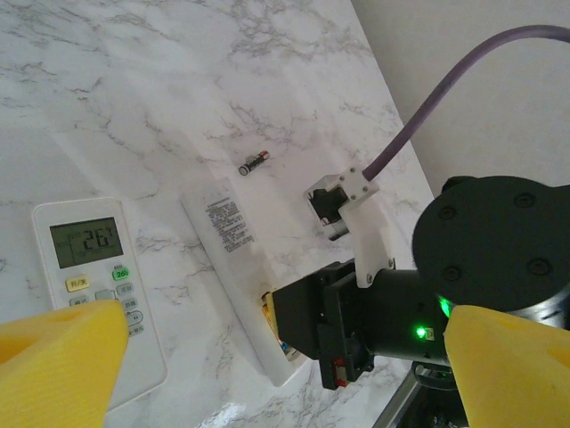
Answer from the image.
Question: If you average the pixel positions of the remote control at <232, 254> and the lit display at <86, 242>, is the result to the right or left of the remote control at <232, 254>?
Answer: left

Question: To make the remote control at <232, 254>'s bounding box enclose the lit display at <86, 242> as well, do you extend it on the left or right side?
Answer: left

